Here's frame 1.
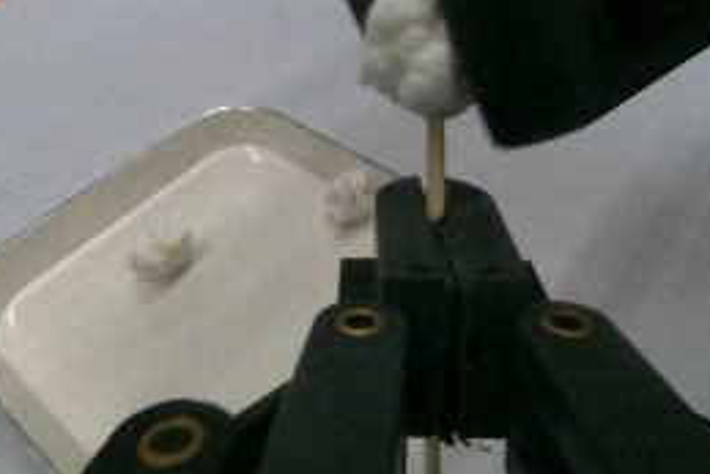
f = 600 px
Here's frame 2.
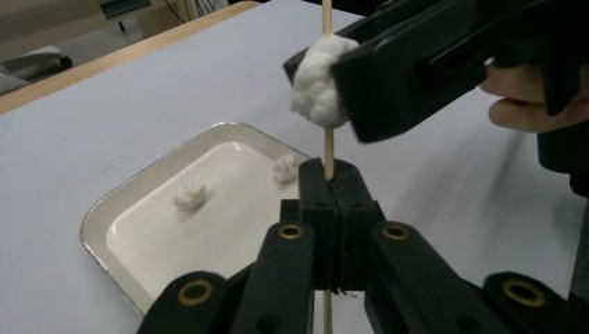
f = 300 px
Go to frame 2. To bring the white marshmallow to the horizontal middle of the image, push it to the right.
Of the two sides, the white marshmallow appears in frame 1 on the left.
